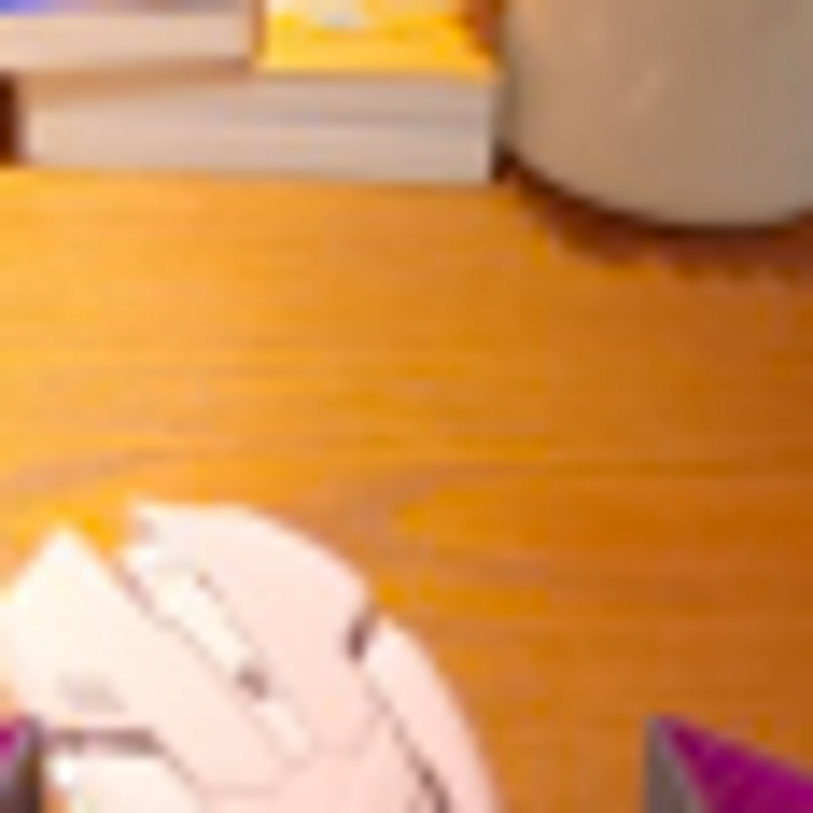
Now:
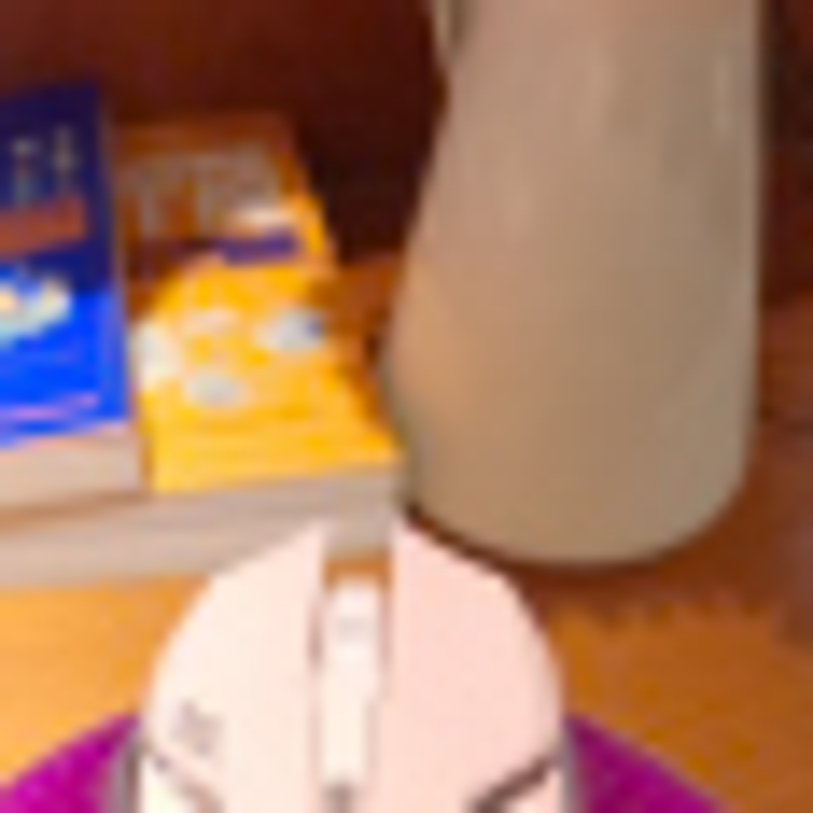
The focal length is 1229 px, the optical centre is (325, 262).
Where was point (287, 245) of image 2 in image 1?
out of view
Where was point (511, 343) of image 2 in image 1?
out of view
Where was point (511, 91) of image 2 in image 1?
out of view
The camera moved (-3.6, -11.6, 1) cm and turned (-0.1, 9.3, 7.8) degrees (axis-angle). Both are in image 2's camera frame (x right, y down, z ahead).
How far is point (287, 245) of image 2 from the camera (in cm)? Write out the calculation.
Same point in image 1: out of view, so can't triangulate
Depth by eye ≈ 44.2 cm
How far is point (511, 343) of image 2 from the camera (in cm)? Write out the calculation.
Same point in image 1: out of view, so can't triangulate
Depth by eye ≈ 34.3 cm
